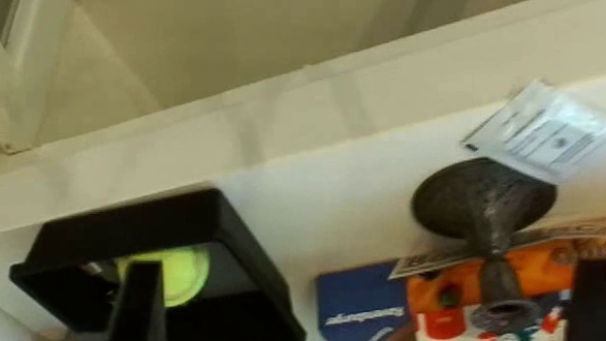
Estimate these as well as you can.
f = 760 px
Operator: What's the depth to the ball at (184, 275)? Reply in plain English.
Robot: About 50.2 cm from the camera.
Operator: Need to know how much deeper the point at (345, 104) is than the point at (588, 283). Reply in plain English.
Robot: Looks like 31.6 cm.
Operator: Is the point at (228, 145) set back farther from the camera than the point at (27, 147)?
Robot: nope
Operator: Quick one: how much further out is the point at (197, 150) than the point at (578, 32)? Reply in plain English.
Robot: Approximately 7.2 cm.
